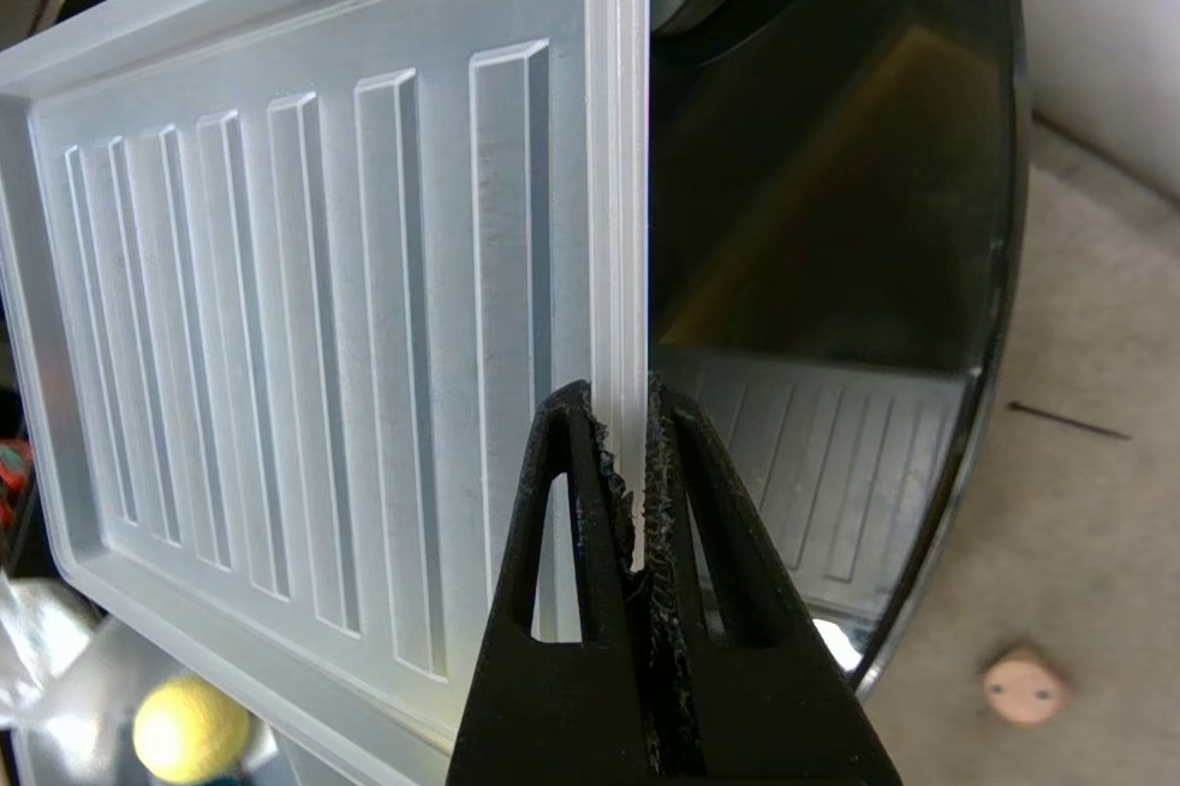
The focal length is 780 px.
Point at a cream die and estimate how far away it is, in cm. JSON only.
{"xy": [1025, 685], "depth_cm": 57.8}
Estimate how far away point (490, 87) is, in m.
0.163
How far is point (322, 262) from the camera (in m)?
0.204
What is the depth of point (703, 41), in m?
0.344
